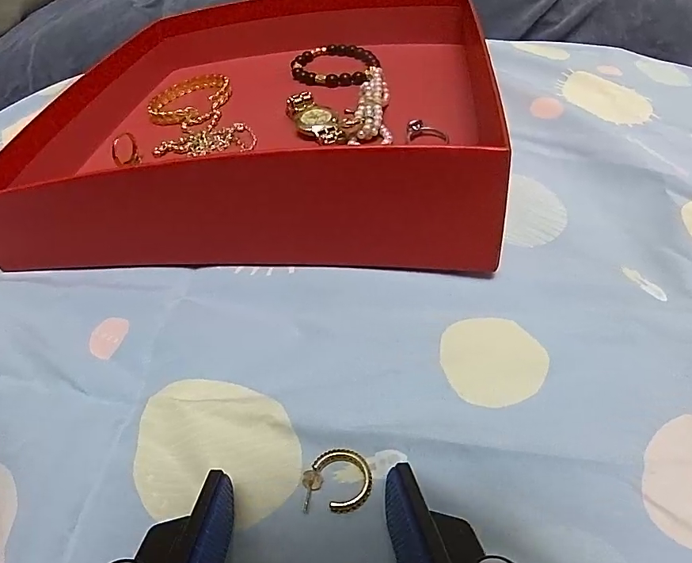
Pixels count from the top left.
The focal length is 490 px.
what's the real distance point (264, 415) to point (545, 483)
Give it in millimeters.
roughly 84 mm
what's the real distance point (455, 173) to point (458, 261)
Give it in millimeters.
roughly 36 mm
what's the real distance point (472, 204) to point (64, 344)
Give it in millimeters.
roughly 157 mm
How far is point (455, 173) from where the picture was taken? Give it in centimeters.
The depth is 13.7 cm.
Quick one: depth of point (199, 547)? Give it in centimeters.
8.2 cm from the camera.
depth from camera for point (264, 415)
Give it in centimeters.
It's about 13.9 cm away.
